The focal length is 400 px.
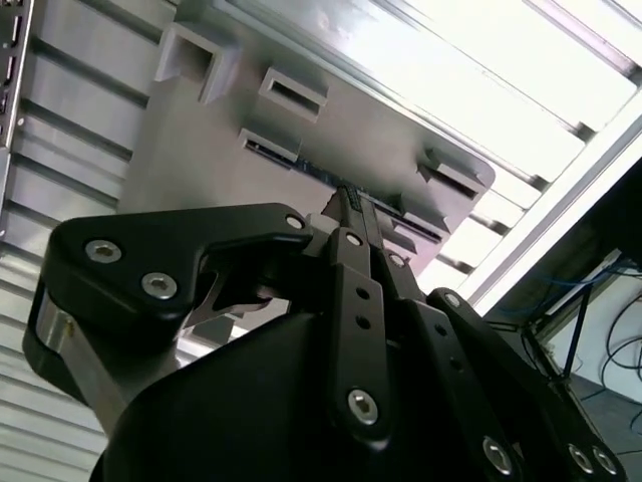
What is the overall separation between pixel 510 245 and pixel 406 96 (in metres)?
0.137

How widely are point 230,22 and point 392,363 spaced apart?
0.207 m

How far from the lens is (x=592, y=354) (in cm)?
130.2

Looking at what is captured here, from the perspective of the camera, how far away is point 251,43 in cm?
22.4

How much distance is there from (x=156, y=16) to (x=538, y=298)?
1.443 meters

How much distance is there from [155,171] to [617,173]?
307mm

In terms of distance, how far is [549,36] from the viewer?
0.222 meters

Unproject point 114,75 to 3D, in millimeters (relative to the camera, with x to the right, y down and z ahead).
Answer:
(-125, -98, 240)

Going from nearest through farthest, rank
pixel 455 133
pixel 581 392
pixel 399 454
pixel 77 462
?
1. pixel 399 454
2. pixel 455 133
3. pixel 77 462
4. pixel 581 392

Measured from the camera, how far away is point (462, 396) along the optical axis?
77 millimetres

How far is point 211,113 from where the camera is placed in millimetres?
243

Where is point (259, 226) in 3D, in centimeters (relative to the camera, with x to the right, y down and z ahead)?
(-1.6, -0.3, 10.9)

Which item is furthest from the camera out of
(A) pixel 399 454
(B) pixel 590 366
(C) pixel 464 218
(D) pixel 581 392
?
(D) pixel 581 392

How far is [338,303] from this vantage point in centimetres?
8.8

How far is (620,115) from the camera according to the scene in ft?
0.797

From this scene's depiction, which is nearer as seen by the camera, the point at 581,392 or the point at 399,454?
the point at 399,454

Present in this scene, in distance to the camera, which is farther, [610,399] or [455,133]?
[610,399]

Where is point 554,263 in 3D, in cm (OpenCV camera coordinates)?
(75.9, 8.4, 127.6)

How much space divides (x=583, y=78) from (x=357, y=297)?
22.9 centimetres

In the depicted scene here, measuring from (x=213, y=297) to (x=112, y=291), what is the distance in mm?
36

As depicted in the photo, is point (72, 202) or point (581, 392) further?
point (581, 392)

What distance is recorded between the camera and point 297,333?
0.278 feet

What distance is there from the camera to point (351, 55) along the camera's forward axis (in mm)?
229
